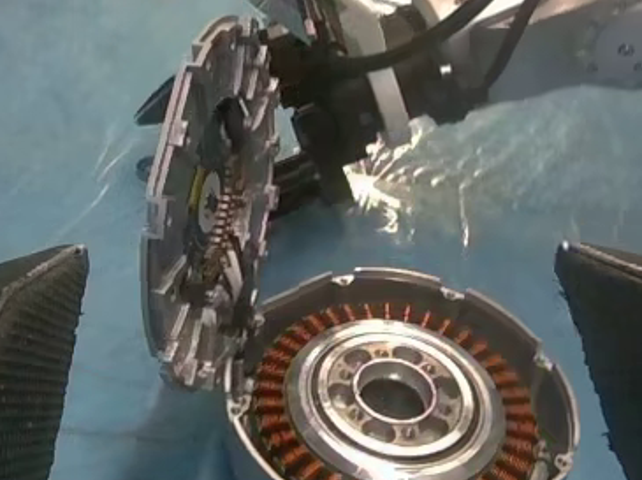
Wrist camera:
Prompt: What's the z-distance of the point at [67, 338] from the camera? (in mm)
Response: 92 mm

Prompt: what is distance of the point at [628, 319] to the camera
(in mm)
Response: 89 mm

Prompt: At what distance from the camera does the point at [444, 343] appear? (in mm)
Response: 219 mm

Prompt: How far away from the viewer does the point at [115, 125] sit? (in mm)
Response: 365 mm

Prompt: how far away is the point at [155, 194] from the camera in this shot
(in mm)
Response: 132 mm

